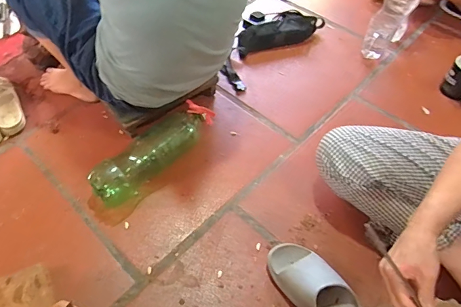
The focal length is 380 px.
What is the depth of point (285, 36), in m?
1.195
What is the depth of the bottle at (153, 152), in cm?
90.0
